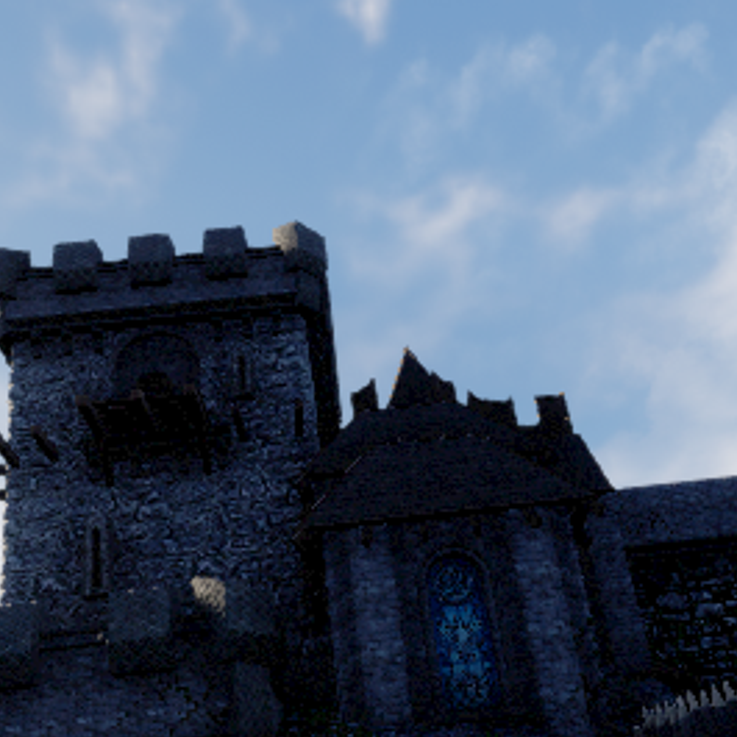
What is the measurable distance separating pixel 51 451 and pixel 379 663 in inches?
561

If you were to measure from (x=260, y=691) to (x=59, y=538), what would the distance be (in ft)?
36.9

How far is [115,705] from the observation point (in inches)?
722

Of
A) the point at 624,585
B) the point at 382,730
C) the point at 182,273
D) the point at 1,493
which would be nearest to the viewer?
the point at 382,730

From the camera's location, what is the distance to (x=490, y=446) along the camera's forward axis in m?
23.5

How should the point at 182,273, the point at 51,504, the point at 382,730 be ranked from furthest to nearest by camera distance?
the point at 182,273
the point at 51,504
the point at 382,730

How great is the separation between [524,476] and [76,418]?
50.6 feet

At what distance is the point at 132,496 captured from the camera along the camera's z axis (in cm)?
2793

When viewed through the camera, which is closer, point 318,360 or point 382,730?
point 382,730

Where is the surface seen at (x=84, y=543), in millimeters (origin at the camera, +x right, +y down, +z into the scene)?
(-8546, 5417, 26720)

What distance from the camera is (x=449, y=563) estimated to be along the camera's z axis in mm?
20725

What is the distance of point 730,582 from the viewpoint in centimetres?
3277

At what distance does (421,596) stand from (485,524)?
2.45 m

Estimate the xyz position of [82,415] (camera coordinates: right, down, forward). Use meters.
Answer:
(-9.25, 1.78, 29.66)

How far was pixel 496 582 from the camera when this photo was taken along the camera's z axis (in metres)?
20.0

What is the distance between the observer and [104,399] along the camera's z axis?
29.8m

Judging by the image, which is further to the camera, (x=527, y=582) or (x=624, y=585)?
(x=624, y=585)

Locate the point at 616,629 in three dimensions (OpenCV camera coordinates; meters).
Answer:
(7.37, 7.76, 25.10)

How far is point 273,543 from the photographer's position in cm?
2688

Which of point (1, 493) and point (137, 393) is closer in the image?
point (137, 393)

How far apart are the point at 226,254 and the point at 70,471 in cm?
907

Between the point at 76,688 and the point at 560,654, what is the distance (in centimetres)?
1067

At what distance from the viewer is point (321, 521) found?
20658 mm
